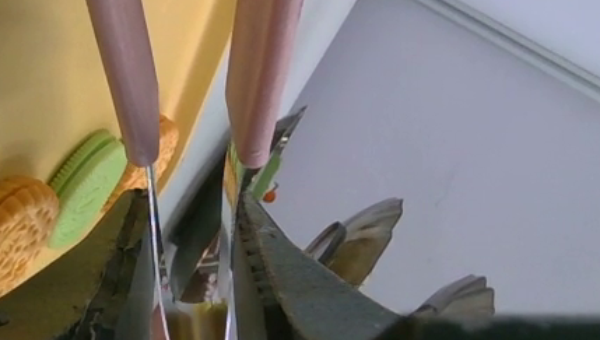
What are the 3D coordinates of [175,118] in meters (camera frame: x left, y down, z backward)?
(0.057, -0.023, -0.270)

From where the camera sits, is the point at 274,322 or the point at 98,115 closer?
the point at 274,322

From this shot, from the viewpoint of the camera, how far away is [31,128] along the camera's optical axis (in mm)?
153

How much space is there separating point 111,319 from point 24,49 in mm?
78

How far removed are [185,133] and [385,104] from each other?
68.4 centimetres

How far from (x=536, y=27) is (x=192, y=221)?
55.1cm

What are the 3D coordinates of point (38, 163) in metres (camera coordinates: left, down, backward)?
(0.077, -0.002, -0.169)

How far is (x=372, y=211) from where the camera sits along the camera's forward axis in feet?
1.915

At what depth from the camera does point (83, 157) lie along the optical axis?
0.192 meters

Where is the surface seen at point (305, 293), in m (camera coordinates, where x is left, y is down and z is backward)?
(0.000, 0.017, -0.085)

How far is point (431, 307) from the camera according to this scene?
0.618 metres

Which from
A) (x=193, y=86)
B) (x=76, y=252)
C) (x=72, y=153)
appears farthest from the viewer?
(x=193, y=86)

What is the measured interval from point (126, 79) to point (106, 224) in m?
0.029

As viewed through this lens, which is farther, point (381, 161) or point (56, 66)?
point (381, 161)

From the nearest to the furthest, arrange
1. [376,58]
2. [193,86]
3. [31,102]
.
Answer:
[31,102] → [193,86] → [376,58]

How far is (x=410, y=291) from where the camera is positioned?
954 millimetres

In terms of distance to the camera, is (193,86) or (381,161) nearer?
(193,86)

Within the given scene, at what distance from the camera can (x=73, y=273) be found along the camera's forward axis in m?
0.087

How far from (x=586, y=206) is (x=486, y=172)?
0.470 feet

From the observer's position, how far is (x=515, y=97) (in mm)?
931

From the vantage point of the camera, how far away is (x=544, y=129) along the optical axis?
933 mm

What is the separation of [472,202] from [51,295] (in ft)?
2.983

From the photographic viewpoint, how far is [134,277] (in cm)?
10.0
